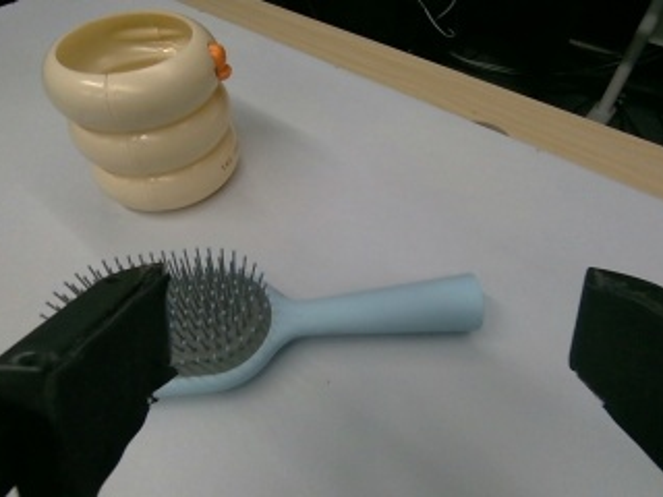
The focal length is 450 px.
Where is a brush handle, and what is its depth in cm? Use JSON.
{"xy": [434, 305], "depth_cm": 23.3}
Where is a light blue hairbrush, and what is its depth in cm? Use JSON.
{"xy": [235, 319], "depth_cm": 22.8}
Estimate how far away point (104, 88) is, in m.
0.237
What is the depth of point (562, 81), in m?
1.533
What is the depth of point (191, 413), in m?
0.223
